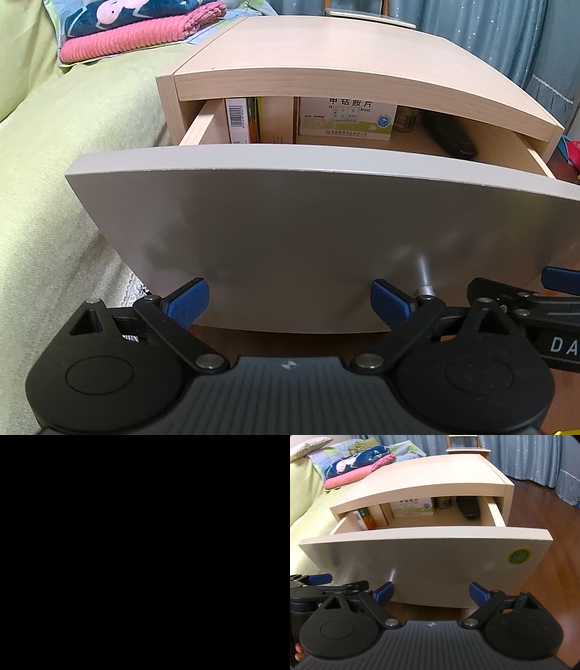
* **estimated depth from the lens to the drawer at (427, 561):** 11 cm
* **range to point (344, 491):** 57 cm
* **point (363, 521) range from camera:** 31 cm
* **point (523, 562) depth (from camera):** 11 cm
